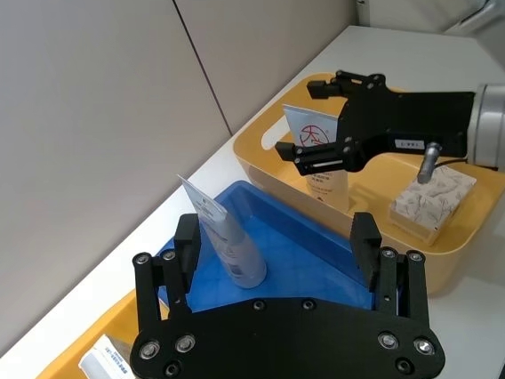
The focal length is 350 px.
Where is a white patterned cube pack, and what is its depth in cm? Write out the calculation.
Position in the image: (431, 203)
Edge pixels: (405, 230), (453, 170)
Span in pixels = √((453 - 405)² + (230 - 170)²) = 77 px
Real span ≈ 10.0 cm
Depth = focal length · real span / span in pixels = 350 · 10.0 / 77 = 45.5 cm
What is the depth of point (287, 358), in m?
0.10
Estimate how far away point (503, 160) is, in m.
0.23
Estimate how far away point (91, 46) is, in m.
0.41
